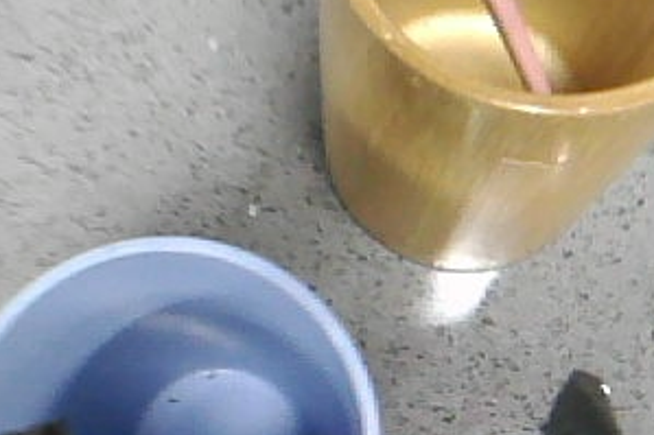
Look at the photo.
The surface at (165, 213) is 0 mm above the table.
